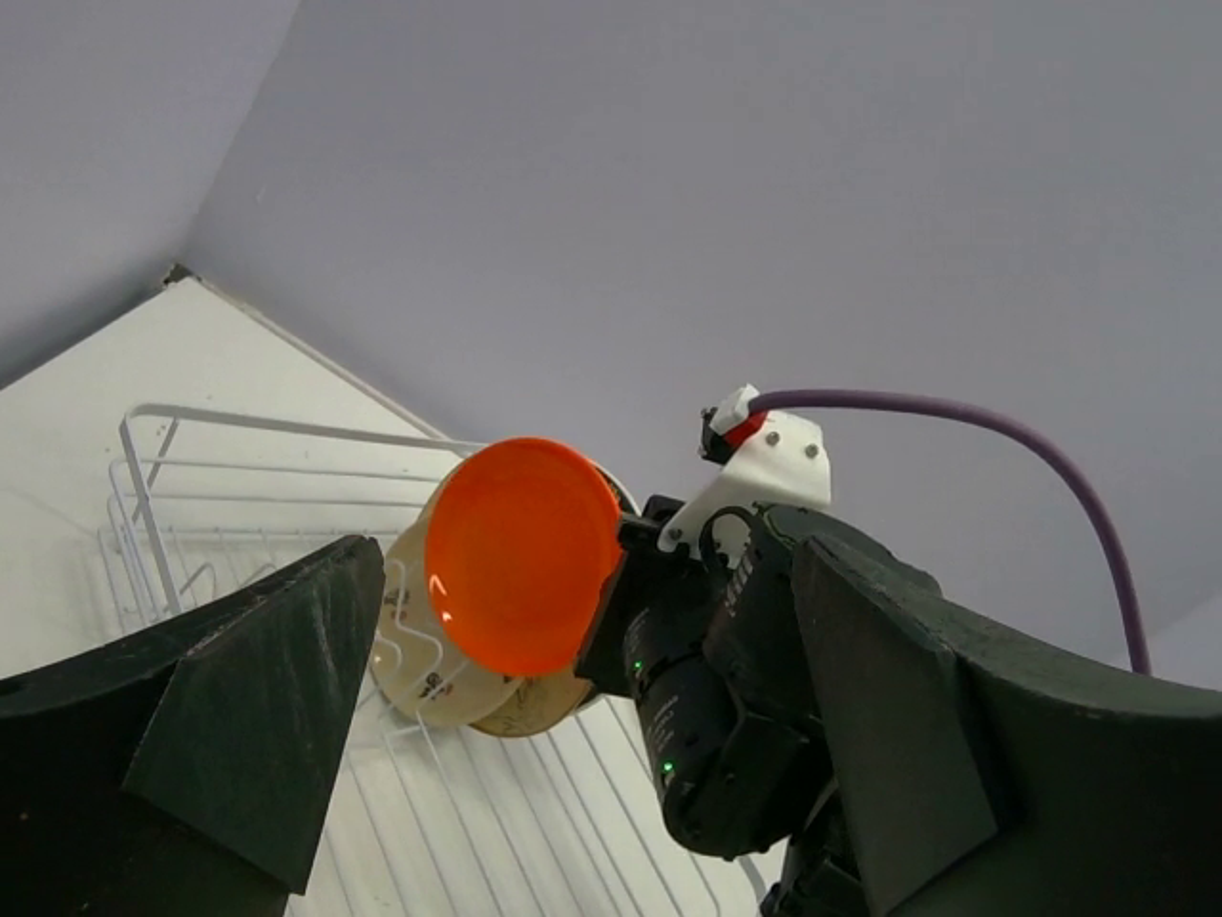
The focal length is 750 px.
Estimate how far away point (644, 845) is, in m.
0.588
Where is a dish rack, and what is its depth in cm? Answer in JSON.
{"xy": [464, 822], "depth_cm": 49.4}
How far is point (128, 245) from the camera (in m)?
0.611
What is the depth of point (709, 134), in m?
0.656
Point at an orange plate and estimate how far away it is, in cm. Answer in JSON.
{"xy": [520, 545], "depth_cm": 47.2}
